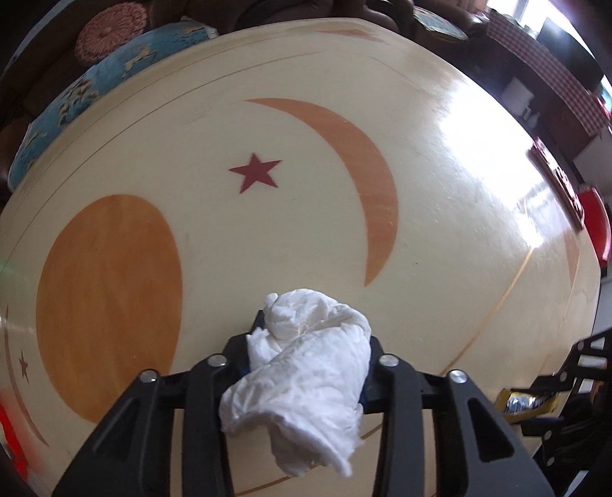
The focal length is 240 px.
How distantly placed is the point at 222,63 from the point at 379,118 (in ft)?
0.734

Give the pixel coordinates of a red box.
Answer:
(565,183)

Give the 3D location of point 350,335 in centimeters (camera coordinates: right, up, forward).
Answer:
(1.7, -2.8, 8.1)

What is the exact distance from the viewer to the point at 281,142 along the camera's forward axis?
0.169 meters

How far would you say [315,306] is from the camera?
96 mm

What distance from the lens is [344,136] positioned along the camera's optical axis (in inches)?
6.82

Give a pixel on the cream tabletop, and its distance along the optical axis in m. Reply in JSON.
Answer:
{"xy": [306, 237], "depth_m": 0.144}

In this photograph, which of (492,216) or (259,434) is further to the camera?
(492,216)

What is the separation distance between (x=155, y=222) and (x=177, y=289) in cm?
5.6

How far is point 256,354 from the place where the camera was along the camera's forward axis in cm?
8.3

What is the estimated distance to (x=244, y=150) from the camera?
166mm

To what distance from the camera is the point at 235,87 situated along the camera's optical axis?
197 mm

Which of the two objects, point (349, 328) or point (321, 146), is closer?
point (349, 328)

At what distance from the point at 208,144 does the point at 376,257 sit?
15.8cm

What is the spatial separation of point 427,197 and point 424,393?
0.465 ft

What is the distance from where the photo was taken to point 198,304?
12.9 cm

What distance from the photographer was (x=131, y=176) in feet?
0.522

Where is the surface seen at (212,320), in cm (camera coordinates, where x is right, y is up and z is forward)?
(-5.3, -3.7, 12.7)

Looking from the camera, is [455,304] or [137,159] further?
[137,159]

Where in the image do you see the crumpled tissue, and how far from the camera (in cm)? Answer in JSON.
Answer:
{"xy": [306, 367], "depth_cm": 6.5}
